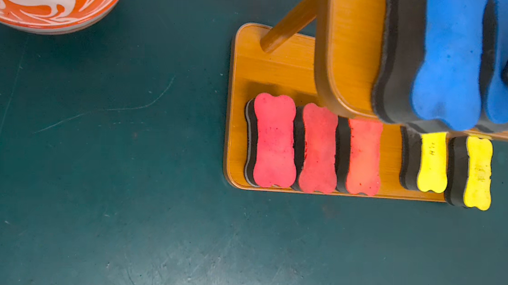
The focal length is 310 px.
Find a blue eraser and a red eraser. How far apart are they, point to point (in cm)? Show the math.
Blue eraser: at (425, 89), depth ≈ 11.9 cm
Red eraser: at (270, 170), depth ≈ 24.4 cm
Gap across the image ≈ 5.8 cm
Depth gap = 24.4 − 11.9 = 12.5 cm
Straight-line distance = √(gap across the image² + depth gap²) = √(5.8² + 12.5²) = 13.8 cm
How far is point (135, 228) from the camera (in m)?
0.236
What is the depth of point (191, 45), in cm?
25.8
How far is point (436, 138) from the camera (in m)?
0.297
